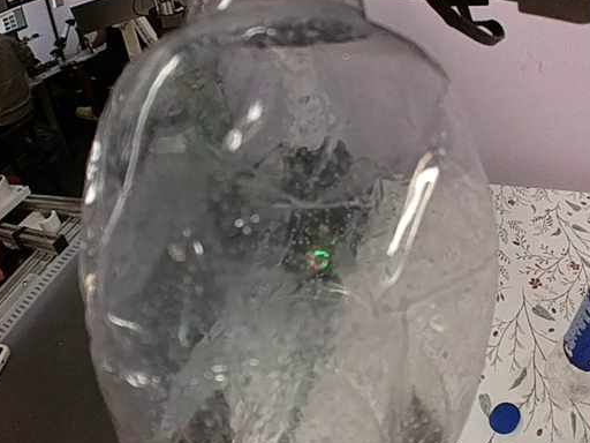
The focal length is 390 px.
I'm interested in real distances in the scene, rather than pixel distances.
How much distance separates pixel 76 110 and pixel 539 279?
392.6 centimetres

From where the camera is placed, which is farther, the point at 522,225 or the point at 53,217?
the point at 53,217

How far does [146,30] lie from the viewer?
1097 mm

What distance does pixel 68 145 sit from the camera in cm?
317.1

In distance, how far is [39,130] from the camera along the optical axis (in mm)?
2893

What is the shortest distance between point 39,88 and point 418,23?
3403 millimetres

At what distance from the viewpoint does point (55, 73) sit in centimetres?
292.8

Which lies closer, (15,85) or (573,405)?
(573,405)

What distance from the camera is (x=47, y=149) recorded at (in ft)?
9.751

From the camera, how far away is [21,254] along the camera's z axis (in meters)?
0.673

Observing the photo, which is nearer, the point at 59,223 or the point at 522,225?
the point at 522,225

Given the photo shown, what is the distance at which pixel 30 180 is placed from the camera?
2744mm

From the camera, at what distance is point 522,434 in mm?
294

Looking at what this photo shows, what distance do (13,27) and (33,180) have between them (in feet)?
5.188

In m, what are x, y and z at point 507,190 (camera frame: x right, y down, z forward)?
(0.361, -0.050, 0.600)

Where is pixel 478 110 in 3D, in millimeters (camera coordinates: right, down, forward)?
(313, -188, 601)

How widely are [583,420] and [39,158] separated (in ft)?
11.208

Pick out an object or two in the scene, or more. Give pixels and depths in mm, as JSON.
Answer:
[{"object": "solid blue cap", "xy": [501, 418], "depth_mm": 313}]
